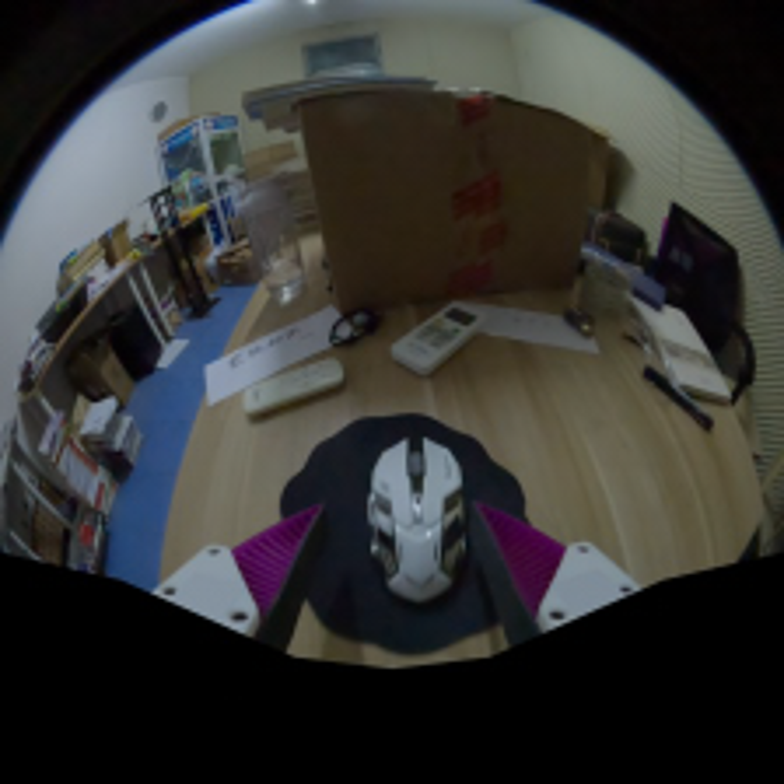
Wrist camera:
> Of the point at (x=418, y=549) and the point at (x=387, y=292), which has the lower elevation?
It's the point at (x=387, y=292).
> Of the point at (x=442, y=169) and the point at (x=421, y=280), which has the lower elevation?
It's the point at (x=421, y=280).
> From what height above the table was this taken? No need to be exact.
The camera is at 24 centimetres.
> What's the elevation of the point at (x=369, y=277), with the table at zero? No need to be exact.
It's 6 centimetres up.
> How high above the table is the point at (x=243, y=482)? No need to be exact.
Its height is 0 centimetres.
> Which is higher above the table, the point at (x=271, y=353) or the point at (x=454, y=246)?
The point at (x=454, y=246) is higher.
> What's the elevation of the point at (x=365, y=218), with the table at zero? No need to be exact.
Its height is 14 centimetres.
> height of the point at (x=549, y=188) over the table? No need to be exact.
It's 18 centimetres up.
